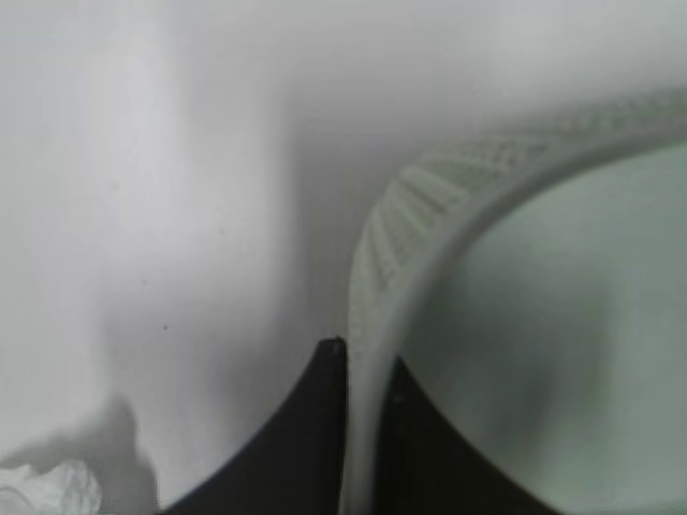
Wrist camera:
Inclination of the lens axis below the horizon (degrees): 73
